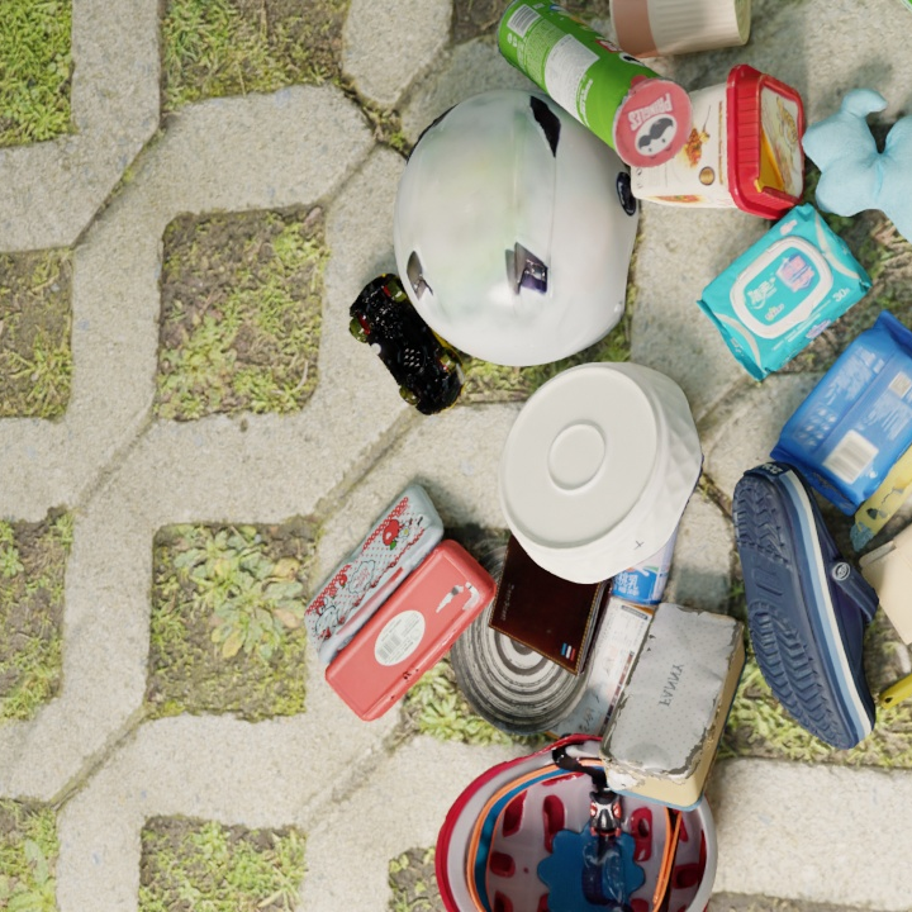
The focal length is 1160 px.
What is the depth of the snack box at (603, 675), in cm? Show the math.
Edges: (633, 603), (573, 734)
Physical span: about 13.5 cm
Apparent span = sqrt((633 - 573)^2 + (734 - 603)^2) = 144 px
Depth = focal length * physical span / apparent span = 1160 * 13.5 / 144 = 108.8 cm
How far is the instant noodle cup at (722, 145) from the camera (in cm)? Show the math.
Edges: (632, 168), (804, 167)
Physical span: about 14.5 cm
Apparent span = sqrt((804 - 632)^2 + (168 - 167)^2) = 172 px
Depth = focal length * physical span / apparent span = 1160 * 14.5 / 172 = 97.8 cm
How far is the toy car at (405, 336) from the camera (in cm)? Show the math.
Edges: (362, 289), (454, 404)
Physical span: about 14.3 cm
Apparent span = sqrt((454 - 362)^2 + (404 - 289)^2) = 147 px
Depth = focal length * physical span / apparent span = 1160 * 14.3 / 147 = 112.8 cm
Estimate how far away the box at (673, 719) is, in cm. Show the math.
Edges: (702, 610), (642, 798)
Physical span: about 16.9 cm
Apparent span = sqrt((702 - 642)^2 + (798 - 610)^2) = 197 px
Depth = focal length * physical span / apparent span = 1160 * 16.9 / 197 = 99.5 cm
